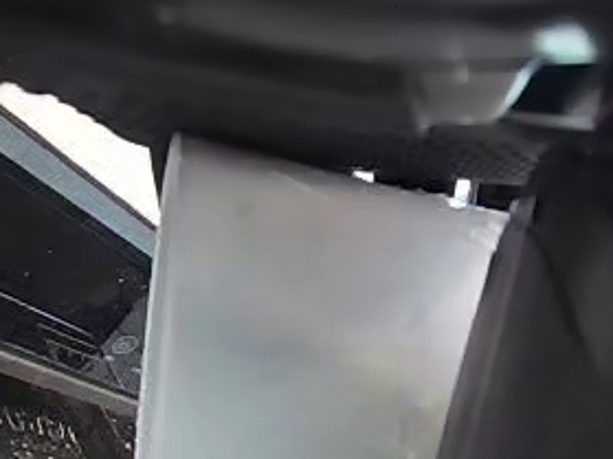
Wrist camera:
<question>Could you estimate how far the spot at (554,102) is from the camera?
A. 0.060 metres B. 0.038 metres</question>
<answer>A.</answer>
<question>How far into the scene is the spot at (139,97), counting from the camera?
A. 0.076 metres B. 0.047 metres</question>
<answer>A.</answer>
<question>what depth is the spot at (598,135) at
A. 0.127 metres B. 0.059 metres</question>
<answer>B.</answer>
<question>Looking at this photo, is the spot at (185,7) farther from the camera than the spot at (418,332)?
A. Yes B. No</question>
<answer>B.</answer>
<question>the depth at the spot at (253,442)?
A. 0.068 metres B. 0.103 metres C. 0.045 metres D. 0.029 metres</question>
<answer>B.</answer>
